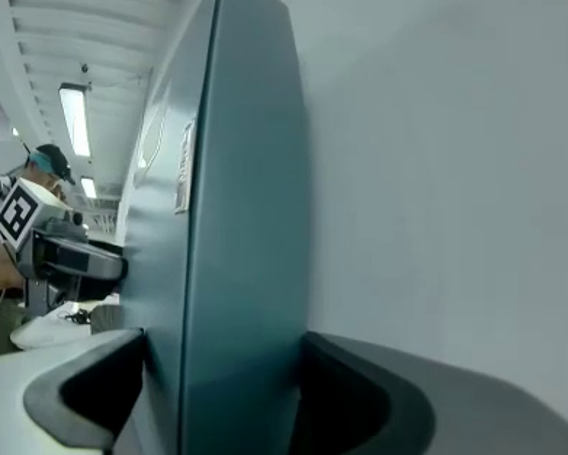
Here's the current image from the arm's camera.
Next: depth of the spot at (93, 54) minus depth of the folder at pixel (240, 260). Use centimetres. Round it. 92 cm
Next: depth of the spot at (170, 134) minus depth of the spot at (240, 205). Use centimetres. Round it. 2 cm
Tell me the distance between the camera and the spot at (217, 37). Use centimetres. Round it. 9 cm
Find the depth of the spot at (207, 157). Use centimetres. Round it. 8 cm
In the actual world, the spot at (207, 157) is how far from the folder at pixel (240, 260) (centimetres)? Round it. 4 cm
what is distance of the spot at (196, 279) to the camera
Use centimetres. Round it. 7 cm
Estimate how far from the lens the spot at (148, 407) is. Use centimetres. Round it. 9 cm
